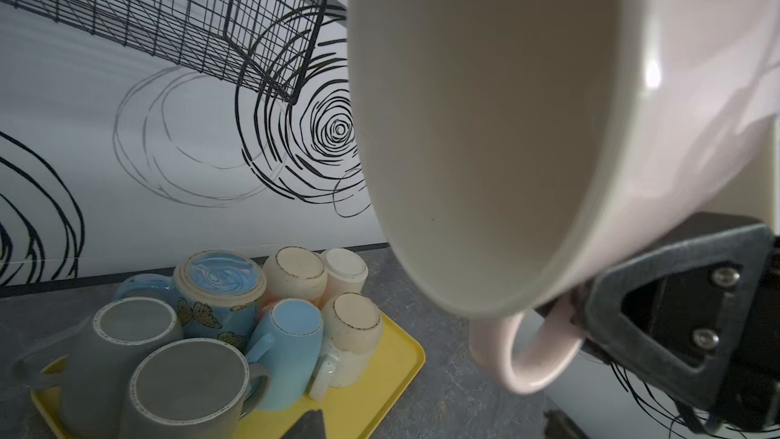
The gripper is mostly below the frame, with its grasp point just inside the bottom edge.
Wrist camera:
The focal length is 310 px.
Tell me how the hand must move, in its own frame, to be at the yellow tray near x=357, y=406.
It's 0.102m left, 0.278m down and 0.223m forward.
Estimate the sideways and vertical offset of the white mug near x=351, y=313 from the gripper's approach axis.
Move the gripper 0.107m left and 0.168m down.
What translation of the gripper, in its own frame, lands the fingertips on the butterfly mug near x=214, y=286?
Move 0.222m left, 0.085m down and 0.206m forward.
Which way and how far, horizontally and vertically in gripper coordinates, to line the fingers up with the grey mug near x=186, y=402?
Go 0.182m left and 0.109m down.
